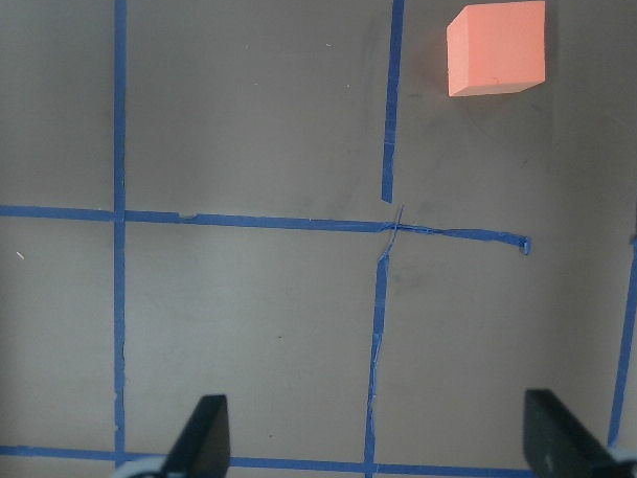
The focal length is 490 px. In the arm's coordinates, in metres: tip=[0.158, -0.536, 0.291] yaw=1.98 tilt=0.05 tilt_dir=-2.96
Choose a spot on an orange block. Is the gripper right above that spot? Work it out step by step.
Orange block: at (494, 39)
Spot straight below the gripper: (349, 272)
Error right in the picture ≈ 0.113 m
Error up in the picture ≈ 0.188 m
Picture right, in the arm's axes = (cos(yaw), sin(yaw)) = (cos(1.98), sin(1.98)) = (-0.398, 0.917)
Picture up, in the arm's axes = (-sin(yaw), cos(yaw)) = (-0.917, -0.398)
Move = error right * picture right + error up * picture up = 0.113 * (-0.398, 0.917) + 0.188 * (-0.917, -0.398) = (-0.217, 0.029) m
New position = tip + move = (0.158, -0.536) + (-0.217, 0.029) = (-0.059, -0.507) m
Distance to move = sqrt((-0.217)^2 + 0.029^2) = 0.219 m
Lined up (within 0.02 m)? 0.219 >= 0.02, so no
